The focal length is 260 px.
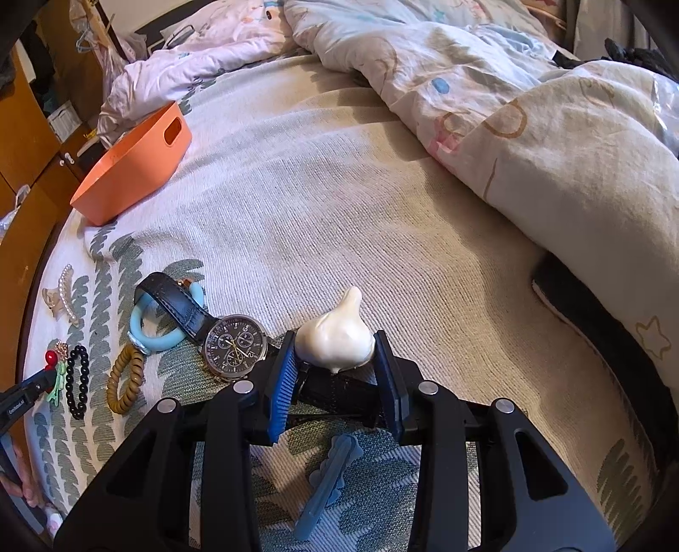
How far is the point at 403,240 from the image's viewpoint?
0.533ft

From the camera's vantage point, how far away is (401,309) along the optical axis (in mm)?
138

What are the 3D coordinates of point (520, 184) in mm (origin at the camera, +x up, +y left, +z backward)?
(53, -111, -123)

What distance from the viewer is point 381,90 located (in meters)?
0.232

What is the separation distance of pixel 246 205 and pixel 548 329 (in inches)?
9.44

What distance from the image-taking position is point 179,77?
46.1cm

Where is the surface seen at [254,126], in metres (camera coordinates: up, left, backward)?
(0.174, 0.096, -0.268)

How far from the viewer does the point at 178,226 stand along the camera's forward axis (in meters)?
0.194

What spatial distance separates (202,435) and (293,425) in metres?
0.054

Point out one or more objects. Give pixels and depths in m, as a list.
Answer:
- rumpled duvet (531, 128): 0.111 m
- wristwatch (236, 346): 0.130 m
- blue clip (329, 480): 0.088 m

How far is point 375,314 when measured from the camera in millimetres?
138

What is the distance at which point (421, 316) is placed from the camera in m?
0.135

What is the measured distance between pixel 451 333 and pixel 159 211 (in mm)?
271

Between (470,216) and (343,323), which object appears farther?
(470,216)

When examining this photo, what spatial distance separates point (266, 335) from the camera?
5.26 inches

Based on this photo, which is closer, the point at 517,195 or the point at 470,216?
the point at 517,195

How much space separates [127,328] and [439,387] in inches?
8.85

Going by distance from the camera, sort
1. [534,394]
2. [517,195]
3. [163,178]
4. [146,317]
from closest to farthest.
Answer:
[534,394] < [517,195] < [146,317] < [163,178]
